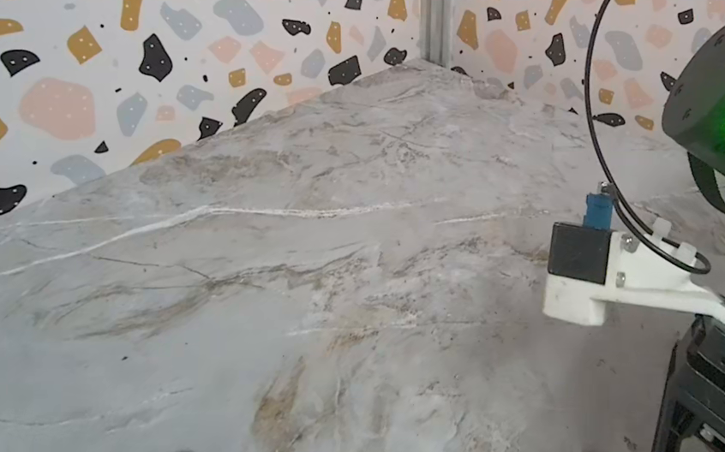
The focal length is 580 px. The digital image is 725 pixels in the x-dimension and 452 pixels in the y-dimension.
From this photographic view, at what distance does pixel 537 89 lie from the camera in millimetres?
798

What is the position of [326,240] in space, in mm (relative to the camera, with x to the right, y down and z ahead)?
(-25, 9, 502)

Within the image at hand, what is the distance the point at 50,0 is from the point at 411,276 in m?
0.378

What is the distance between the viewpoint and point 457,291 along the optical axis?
1.453 feet

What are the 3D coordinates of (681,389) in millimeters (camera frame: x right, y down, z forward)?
(134, 65, 226)

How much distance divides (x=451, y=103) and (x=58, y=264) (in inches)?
17.12

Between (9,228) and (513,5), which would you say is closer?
(9,228)

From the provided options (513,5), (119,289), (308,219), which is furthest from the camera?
(513,5)

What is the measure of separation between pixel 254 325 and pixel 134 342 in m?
0.073

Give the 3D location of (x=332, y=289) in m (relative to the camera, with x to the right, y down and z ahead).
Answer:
(-0.018, 0.043, 0.455)

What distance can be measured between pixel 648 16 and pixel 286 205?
1.573ft

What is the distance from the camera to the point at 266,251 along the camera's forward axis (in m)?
0.495

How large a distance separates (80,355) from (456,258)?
260 mm

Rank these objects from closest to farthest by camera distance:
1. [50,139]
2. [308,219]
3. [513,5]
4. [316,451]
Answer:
[316,451] → [308,219] → [50,139] → [513,5]

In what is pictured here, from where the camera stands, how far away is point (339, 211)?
53.4 centimetres

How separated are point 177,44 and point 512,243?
0.393 meters

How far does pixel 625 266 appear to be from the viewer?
264 mm

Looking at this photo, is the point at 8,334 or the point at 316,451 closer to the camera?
the point at 316,451

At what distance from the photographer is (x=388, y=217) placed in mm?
524

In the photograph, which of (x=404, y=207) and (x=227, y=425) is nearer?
(x=227, y=425)

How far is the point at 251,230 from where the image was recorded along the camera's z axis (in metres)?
0.519

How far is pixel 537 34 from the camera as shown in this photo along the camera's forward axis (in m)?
0.761

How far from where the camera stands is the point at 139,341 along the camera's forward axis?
42.8 centimetres
